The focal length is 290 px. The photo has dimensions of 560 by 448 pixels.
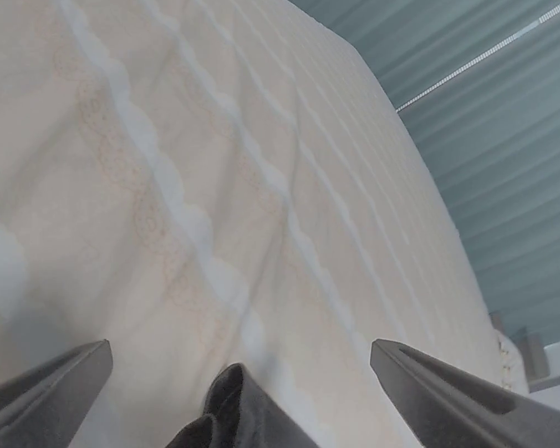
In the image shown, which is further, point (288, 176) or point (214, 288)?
point (288, 176)

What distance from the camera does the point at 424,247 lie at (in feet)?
1.573

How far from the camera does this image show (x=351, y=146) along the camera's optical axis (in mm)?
363

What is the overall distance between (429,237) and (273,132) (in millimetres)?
463

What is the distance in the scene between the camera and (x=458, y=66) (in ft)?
3.860

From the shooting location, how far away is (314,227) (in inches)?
8.12

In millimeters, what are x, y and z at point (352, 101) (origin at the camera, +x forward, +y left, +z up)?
(512, -141, 228)

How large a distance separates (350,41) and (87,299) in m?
1.680

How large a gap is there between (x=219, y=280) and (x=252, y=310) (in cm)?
2.2

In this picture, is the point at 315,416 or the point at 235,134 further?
the point at 235,134

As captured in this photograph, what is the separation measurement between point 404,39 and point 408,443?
1601 millimetres

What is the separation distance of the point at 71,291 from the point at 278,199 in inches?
5.13

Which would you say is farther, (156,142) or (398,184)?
(398,184)

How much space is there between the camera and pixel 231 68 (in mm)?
209

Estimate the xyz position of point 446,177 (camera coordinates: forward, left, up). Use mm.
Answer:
(1400, -875, 234)

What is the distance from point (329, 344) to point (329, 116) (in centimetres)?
27.1

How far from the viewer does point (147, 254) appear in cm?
10.5

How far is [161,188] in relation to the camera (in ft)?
0.394

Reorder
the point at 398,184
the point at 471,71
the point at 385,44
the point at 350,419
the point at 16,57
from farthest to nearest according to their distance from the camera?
the point at 385,44 > the point at 471,71 > the point at 398,184 > the point at 350,419 > the point at 16,57

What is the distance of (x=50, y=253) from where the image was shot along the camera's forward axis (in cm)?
7.7

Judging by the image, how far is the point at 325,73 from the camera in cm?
44.0

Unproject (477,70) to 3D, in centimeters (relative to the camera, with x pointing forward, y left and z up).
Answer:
(114.5, -97.3, 71.5)

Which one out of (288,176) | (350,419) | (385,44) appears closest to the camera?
(350,419)
